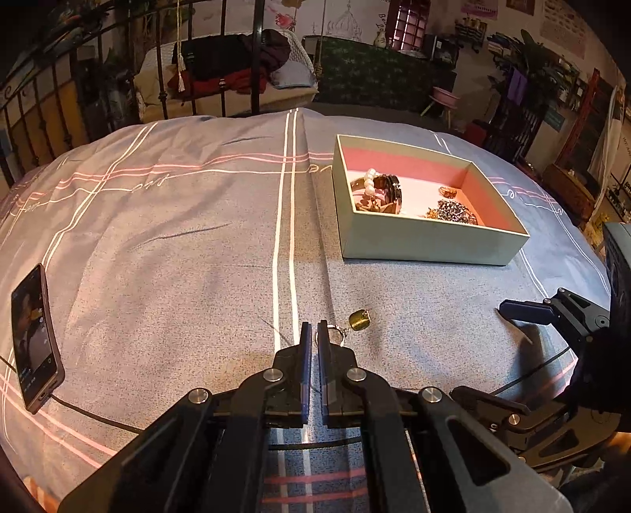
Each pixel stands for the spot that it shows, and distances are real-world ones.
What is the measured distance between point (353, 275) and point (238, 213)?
129 millimetres

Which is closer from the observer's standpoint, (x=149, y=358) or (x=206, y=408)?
(x=206, y=408)

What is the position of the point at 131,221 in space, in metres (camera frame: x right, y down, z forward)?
(-0.202, -0.049, 0.207)

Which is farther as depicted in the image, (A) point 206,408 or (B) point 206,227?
(B) point 206,227

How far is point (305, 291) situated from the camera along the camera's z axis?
7.09 inches

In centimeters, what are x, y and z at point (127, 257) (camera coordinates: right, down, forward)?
(-17.5, -0.8, 17.7)

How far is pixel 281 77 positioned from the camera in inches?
44.94

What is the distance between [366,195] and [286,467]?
22.9 centimetres

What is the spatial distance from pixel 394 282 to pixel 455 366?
8.3cm

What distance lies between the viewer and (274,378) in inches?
3.04

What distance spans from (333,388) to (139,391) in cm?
13.1

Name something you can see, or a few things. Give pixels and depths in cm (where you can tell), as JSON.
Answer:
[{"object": "small silver ring", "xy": [335, 332]}, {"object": "phone", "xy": [34, 336]}, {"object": "black cable", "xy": [91, 414]}, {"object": "pale green box", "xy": [426, 241], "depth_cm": 18.5}, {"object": "gold earring", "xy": [360, 320], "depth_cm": 16.5}]

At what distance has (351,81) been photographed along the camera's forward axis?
1911 mm

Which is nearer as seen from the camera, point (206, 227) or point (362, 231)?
point (362, 231)

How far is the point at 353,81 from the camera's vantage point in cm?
191.0

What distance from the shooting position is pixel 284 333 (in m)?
0.157

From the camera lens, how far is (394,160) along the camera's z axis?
0.913ft

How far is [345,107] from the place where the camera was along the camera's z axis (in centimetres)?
202.2
